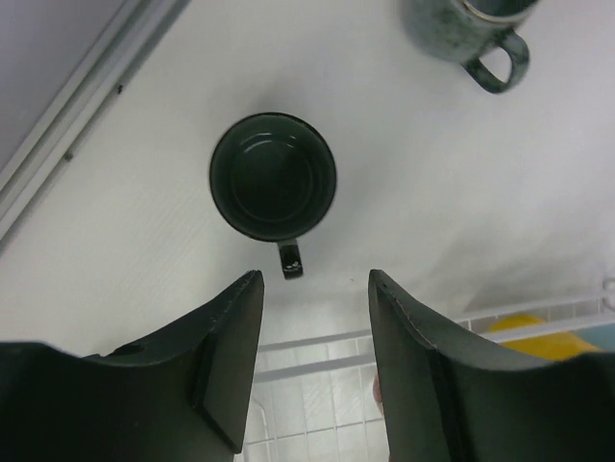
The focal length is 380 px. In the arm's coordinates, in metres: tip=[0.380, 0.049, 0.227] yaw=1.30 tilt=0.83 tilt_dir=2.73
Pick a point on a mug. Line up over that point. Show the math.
Mug: at (455, 31)
Spot straight below the gripper: (290, 249)
Offset right in the picture ≈ 0.130 m
Offset up in the picture ≈ 0.166 m
Picture right, in the arm's axes = (cos(yaw), sin(yaw)) = (cos(1.30), sin(1.30)) = (0.267, 0.964)
Picture up, in the arm's axes = (-sin(yaw), cos(yaw)) = (-0.964, 0.267)
Move = offset right × picture right + offset up × picture up = 0.130 × (0.267, 0.964) + 0.166 × (-0.964, 0.267) = (-0.125, 0.170) m
Target = tip + move = (0.380, 0.049) + (-0.125, 0.170) = (0.255, 0.219) m
Length of the move = √((-0.125)² + 0.170²) = 0.211 m
Lined up to begin with (within 0.02 m)? 0.211 ≥ 0.02, so no
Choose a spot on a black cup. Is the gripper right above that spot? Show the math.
Black cup: at (272, 168)
Spot straight below the gripper: (290, 249)
Offset right in the picture ≈ -0.010 m
Offset up in the picture ≈ 0.067 m
Picture right, in the arm's axes = (cos(yaw), sin(yaw)) = (cos(1.30), sin(1.30)) = (0.267, 0.964)
Picture up, in the arm's axes = (-sin(yaw), cos(yaw)) = (-0.964, 0.267)
Move = offset right × picture right + offset up × picture up = -0.010 × (0.267, 0.964) + 0.067 × (-0.964, 0.267) = (-0.067, 0.008) m
Target = tip + move = (0.380, 0.049) + (-0.067, 0.008) = (0.313, 0.057) m
Length of the move = √((-0.067)² + 0.008²) = 0.067 m
Lined up (within 0.02 m)? 0.067 ≥ 0.02, so no
